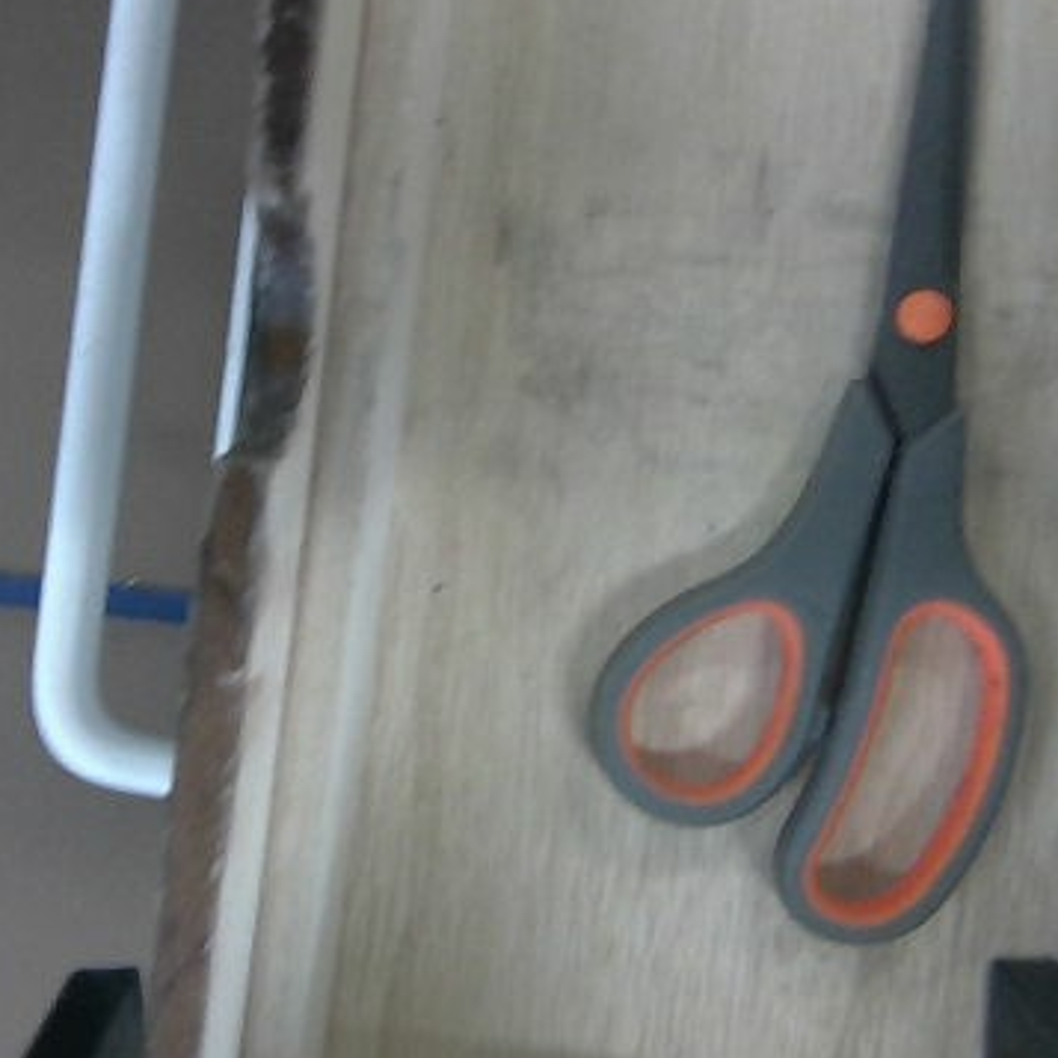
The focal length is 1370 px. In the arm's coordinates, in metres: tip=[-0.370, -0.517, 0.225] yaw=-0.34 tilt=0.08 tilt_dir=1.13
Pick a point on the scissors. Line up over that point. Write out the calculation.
Scissors: pixel (852, 647)
Going straight down, the gripper lands at: (506, 774)
Error right in the picture: about 0.066 m
Error up in the picture: about 0.027 m
Picture right, in the arm's axes = (cos(yaw), sin(yaw)) = (cos(-0.34), sin(-0.34)) = (0.943, -0.333)
Picture up, in the arm's axes = (-sin(yaw), cos(yaw)) = (0.333, 0.943)
Move = error right * picture right + error up * picture up = 0.066 * (0.943, -0.333) + 0.027 * (0.333, 0.943) = (0.071, 0.003) m
Goal = tip + move = (-0.370, -0.517) + (0.071, 0.003) = (-0.299, -0.514) m
Distance to move = sqrt(0.071^2 + 0.003^2) = 0.071 m
Already lined up (within 0.02 m)? 0.071 >= 0.02, so no
